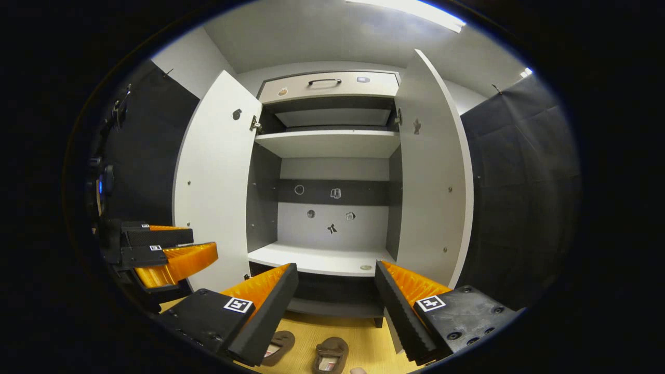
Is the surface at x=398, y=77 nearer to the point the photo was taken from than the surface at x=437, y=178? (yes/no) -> no
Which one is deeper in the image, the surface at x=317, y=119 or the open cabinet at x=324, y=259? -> surface at x=317, y=119
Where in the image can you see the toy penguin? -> no toy penguin visible
